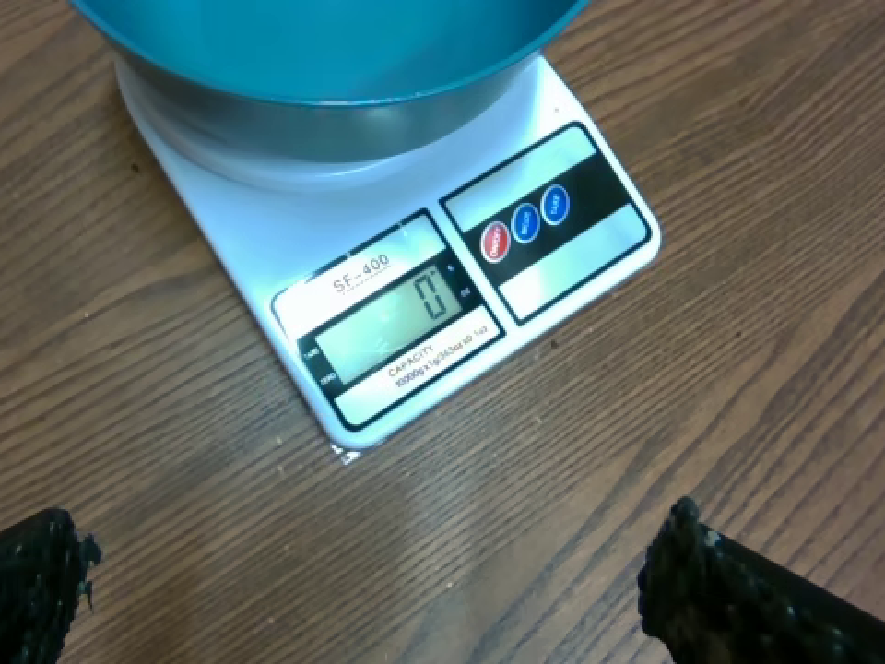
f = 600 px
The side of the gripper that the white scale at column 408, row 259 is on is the right.
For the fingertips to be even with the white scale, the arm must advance 14 cm.
